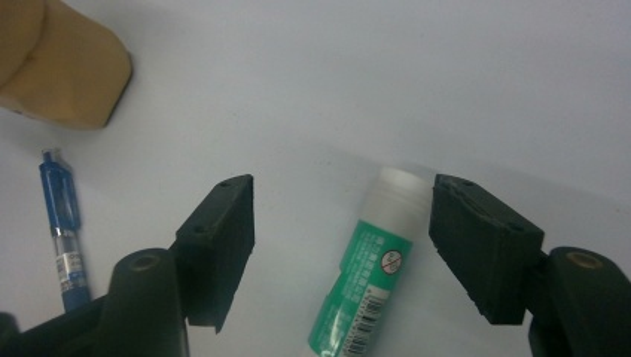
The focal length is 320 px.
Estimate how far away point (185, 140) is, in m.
0.192
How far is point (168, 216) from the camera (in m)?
0.186
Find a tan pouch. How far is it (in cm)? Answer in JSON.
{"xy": [64, 63], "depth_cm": 17.0}
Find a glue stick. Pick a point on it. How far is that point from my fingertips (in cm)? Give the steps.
Where the fingertips would meet: pixel (340, 196), depth ~ 11.2 cm
Glue stick: pixel (398, 204), depth ~ 12.7 cm
Forward = object depth - fingertip depth = 12.7 - 11.2 = 1.5 cm
Right of the fingertips ~ 2.4 cm
Down from the fingertips ~ 0.4 cm
Distance = sqrt(forward**2 + right**2 + down**2) = sqrt(1.5**2 + 2.4**2 + 0.4**2) = 2.9 cm
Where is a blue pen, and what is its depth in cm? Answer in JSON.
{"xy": [58, 183], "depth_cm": 20.6}
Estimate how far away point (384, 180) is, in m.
0.132
